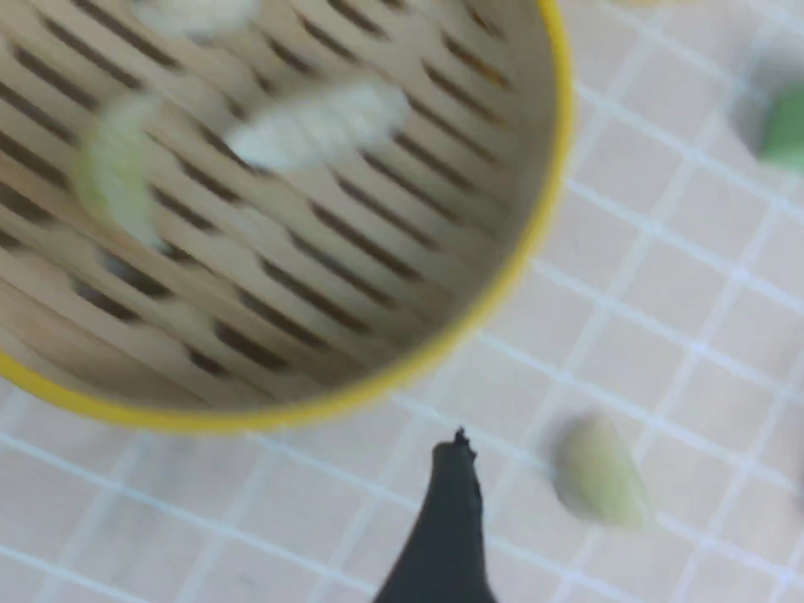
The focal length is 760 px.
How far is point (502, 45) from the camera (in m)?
0.271
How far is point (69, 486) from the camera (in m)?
0.293
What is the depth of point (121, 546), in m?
0.297
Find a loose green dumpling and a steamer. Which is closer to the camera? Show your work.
Loose green dumpling: at (599, 472), depth ≈ 32.4 cm
Steamer: at (218, 419), depth ≈ 24.4 cm
Compare the depths: 24.4 < 32.4
Closer to the camera: steamer
